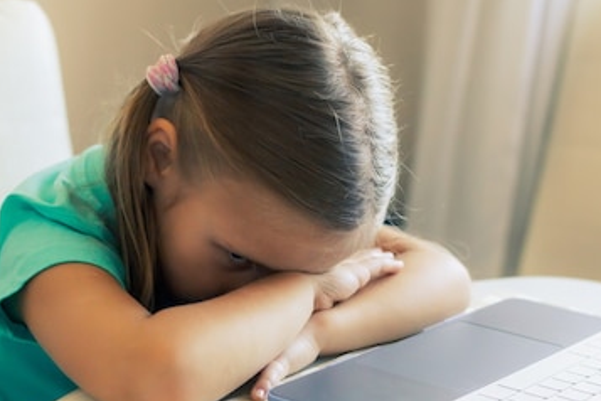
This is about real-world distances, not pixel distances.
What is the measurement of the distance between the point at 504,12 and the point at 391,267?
0.95 m

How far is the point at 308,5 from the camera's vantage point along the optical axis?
2.40 meters

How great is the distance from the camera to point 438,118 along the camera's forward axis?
225cm

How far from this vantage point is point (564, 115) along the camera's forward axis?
2.15 metres

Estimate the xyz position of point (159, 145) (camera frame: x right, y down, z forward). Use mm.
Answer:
(-122, -47, 1196)

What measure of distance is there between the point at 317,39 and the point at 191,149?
0.14 metres

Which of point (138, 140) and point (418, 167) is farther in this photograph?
point (418, 167)

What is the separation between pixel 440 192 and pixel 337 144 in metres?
1.15

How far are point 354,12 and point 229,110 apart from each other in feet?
4.56

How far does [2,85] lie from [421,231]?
963 mm

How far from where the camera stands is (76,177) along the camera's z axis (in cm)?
128

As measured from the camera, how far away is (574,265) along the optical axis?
6.96 ft

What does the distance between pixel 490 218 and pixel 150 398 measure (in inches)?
50.2

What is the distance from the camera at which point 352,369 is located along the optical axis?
1.12 meters

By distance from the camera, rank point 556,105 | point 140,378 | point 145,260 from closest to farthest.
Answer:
point 140,378 < point 145,260 < point 556,105

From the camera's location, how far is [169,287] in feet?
4.03

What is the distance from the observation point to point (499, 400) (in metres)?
1.05

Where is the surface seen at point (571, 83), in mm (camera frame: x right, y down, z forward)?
(416, -180, 2139)

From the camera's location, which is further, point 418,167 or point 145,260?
point 418,167

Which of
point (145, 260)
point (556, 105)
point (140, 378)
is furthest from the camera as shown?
point (556, 105)

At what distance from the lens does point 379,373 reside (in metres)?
1.11

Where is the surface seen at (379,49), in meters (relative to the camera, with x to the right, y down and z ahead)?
(0.14, -0.27, 2.47)
